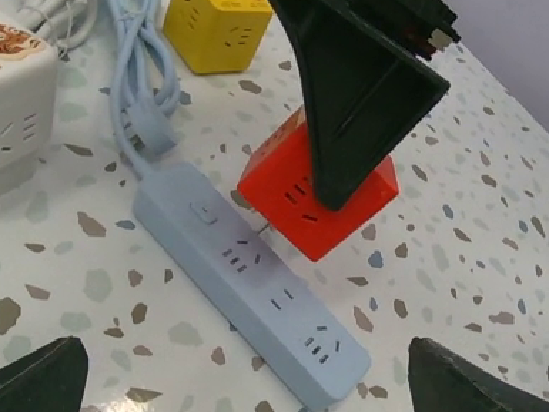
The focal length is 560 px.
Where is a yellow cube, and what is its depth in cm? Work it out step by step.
Pixel: (214, 27)
Opposite edges: (168, 5), (263, 34)
Apparent size = sqrt((263 - 168)^2 + (34 - 5)^2) = 99 px
Actual size: about 7.8 cm
Distance from the camera = focal length * actual size / apparent size = 560 * 7.8 / 99 = 44.1 cm
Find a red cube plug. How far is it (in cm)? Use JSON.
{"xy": [274, 184], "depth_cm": 27.6}
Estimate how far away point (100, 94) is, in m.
0.392
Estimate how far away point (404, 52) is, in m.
0.219
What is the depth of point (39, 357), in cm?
12.5
